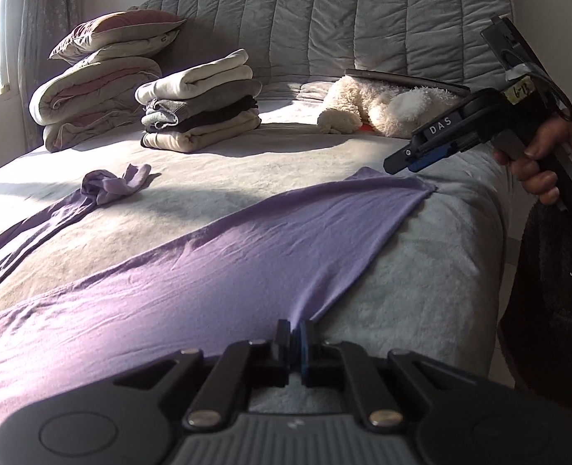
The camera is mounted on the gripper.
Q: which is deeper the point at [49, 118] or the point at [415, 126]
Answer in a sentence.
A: The point at [49, 118] is more distant.
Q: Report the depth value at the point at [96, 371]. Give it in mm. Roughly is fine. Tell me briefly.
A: Estimated at 131 mm.
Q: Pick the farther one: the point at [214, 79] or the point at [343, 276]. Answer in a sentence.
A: The farther one is the point at [214, 79].
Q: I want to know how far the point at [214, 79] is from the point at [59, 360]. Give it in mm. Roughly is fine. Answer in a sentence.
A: I get 498 mm.
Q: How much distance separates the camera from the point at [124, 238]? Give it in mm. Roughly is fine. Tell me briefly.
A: About 254 mm.
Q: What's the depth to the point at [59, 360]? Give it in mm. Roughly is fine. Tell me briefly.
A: 134 mm or so.
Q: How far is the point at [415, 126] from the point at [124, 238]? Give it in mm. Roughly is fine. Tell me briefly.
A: Close to 467 mm.
